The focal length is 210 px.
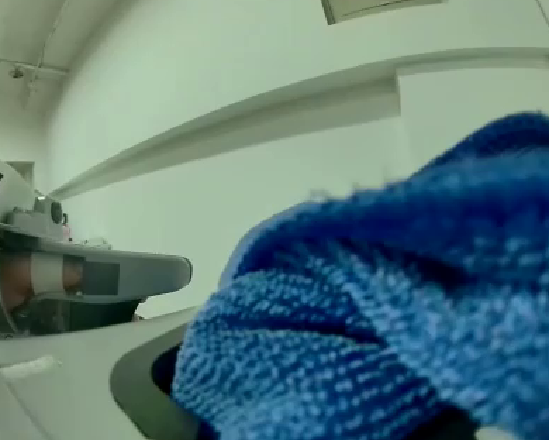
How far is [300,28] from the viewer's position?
0.637m

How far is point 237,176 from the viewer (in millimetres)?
1056

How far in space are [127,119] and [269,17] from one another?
1.096 metres

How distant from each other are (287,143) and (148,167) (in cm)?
104.4

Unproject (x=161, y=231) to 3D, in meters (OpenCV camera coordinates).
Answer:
(-0.789, 0.093, 1.381)

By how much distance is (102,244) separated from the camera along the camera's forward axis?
179.9 centimetres

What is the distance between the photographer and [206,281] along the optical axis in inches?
50.08

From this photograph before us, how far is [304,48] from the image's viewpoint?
648 mm

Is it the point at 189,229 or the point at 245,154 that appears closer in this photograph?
the point at 245,154

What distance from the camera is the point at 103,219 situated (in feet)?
5.803

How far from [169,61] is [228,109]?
546mm

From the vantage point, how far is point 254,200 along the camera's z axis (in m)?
1.040

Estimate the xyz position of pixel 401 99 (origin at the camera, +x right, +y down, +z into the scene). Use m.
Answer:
(0.471, -0.430, 0.645)

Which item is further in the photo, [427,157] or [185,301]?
[185,301]

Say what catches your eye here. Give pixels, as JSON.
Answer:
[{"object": "cloth", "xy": [437, 322]}]

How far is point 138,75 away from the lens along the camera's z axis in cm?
105.8

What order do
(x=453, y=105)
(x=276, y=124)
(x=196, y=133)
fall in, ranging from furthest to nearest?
1. (x=196, y=133)
2. (x=276, y=124)
3. (x=453, y=105)

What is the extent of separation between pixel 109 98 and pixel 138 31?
0.558 meters
